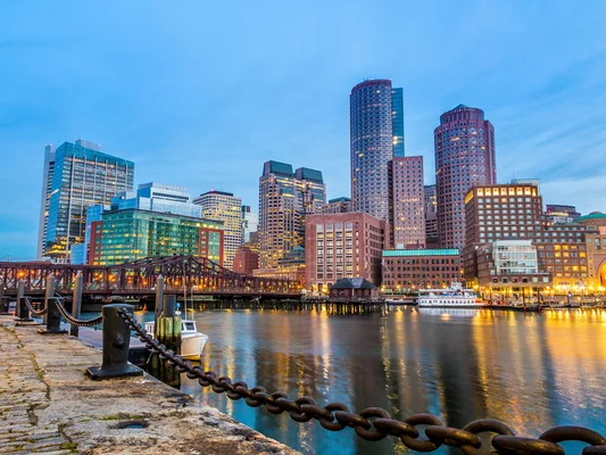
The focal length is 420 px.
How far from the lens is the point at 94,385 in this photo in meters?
8.27

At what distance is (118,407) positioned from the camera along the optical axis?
261 inches

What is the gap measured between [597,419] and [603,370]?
49.2 ft

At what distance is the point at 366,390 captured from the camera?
82.1 ft

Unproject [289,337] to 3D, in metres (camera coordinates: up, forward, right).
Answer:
(-13.95, 53.15, -1.72)

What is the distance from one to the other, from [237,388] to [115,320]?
4175mm

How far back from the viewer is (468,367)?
32566mm

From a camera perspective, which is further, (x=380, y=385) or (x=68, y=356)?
(x=380, y=385)

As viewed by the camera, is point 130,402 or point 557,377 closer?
point 130,402

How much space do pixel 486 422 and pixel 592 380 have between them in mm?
32454

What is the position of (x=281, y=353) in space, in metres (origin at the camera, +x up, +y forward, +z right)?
(-11.89, 39.59, -2.03)

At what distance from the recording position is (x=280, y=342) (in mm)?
47307

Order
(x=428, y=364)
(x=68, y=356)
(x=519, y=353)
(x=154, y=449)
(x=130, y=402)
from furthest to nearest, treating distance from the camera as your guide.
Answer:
1. (x=519, y=353)
2. (x=428, y=364)
3. (x=68, y=356)
4. (x=130, y=402)
5. (x=154, y=449)

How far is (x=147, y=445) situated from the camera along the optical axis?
4974mm

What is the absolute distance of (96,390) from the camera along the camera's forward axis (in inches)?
307

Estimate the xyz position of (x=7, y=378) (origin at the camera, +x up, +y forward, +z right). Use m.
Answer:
(-3.26, 9.06, -6.38)

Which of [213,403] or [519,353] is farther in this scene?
[519,353]

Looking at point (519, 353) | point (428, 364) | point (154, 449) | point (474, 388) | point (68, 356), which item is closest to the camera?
point (154, 449)

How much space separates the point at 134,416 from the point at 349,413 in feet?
12.2

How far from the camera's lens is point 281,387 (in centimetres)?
2542

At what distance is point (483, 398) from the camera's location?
918 inches

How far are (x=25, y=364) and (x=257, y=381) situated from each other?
18.2m

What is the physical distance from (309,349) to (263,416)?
2254cm
